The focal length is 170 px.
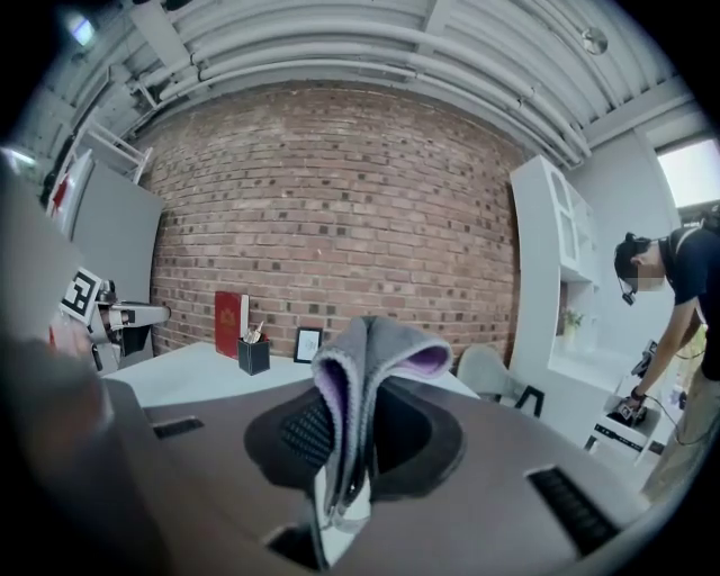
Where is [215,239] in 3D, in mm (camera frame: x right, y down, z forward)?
(-733, -252, 669)

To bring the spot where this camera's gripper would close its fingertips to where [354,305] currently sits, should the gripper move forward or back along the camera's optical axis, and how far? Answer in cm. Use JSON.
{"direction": "forward", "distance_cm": 64.1}

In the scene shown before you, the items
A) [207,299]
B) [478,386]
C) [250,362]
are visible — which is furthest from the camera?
[478,386]

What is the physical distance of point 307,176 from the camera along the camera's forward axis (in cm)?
71.7

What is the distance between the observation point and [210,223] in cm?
66.3

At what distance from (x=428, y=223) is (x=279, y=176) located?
781mm

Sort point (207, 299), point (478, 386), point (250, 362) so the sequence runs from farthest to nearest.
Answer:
point (478, 386) > point (207, 299) > point (250, 362)

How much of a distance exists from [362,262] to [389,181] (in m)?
0.44

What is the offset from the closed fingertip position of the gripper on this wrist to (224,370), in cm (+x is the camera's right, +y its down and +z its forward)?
(-49.2, 23.9, 37.0)

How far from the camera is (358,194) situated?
746 millimetres

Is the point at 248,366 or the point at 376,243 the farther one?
the point at 376,243

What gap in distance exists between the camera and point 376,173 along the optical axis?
755 mm

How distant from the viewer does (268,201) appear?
2.289 feet

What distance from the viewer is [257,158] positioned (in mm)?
683

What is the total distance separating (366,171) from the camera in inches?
29.51

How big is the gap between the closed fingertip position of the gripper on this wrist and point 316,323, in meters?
0.66

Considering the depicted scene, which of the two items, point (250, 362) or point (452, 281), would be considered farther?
point (452, 281)

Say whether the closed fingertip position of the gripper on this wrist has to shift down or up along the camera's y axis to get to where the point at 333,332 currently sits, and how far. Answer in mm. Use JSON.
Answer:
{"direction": "down", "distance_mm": 138}

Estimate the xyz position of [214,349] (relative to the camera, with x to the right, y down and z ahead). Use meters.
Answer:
(-0.691, 0.277, 0.615)

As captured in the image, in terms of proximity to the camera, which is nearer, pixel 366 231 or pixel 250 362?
pixel 250 362

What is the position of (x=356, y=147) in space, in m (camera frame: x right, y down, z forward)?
(-0.036, -0.750, 0.743)

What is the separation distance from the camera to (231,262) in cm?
68.1

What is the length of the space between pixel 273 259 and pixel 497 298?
1.21 m

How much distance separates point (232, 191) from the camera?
67.3 centimetres

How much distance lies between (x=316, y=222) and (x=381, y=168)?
1.453 ft

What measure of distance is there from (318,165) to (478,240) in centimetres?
93.7

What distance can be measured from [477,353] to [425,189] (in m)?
0.92
